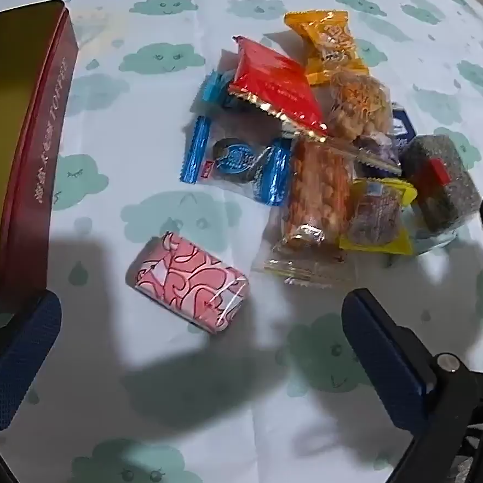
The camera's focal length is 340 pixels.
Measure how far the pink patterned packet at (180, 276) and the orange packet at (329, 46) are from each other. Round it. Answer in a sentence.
The estimated distance from the orange packet at (329, 46) to the pink patterned packet at (180, 276) is 22cm.
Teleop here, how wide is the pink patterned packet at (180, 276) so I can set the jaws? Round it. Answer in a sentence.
Side to side, the width of the pink patterned packet at (180, 276) is about 3cm.
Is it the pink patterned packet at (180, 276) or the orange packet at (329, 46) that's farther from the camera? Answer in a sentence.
Comparing the pink patterned packet at (180, 276) with the orange packet at (329, 46), the object at greater depth is the orange packet.
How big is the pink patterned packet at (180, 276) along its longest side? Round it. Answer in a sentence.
Based on the photo, the length of the pink patterned packet at (180, 276) is estimated at 5cm.
